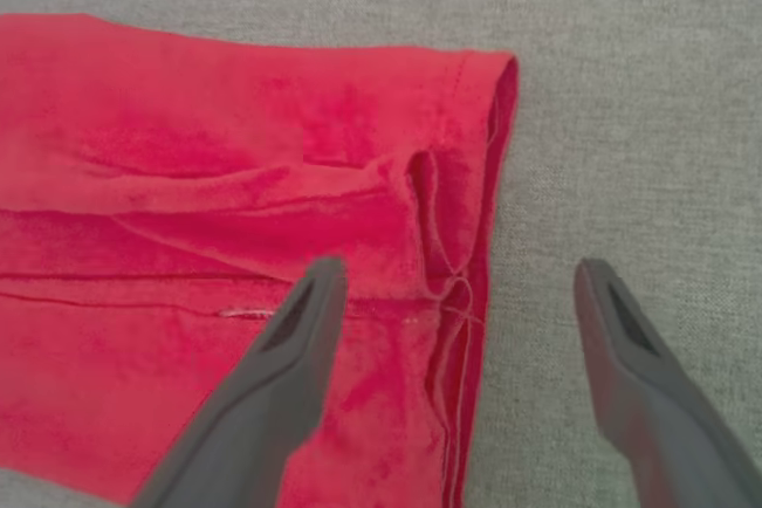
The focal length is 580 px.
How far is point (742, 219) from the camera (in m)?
0.155
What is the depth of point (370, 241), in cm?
15.3
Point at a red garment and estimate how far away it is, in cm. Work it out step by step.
Pixel: (96, 176)
Endpoints: (70, 485), (112, 24)
Size in the image = sqrt((112 - 70)**2 + (485 - 24)**2) = 463 px
Actual size ~ 15.7 cm
Depth = focal length * actual size / size in the image = 580 * 15.7 / 463 = 19.7 cm
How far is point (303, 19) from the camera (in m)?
0.210
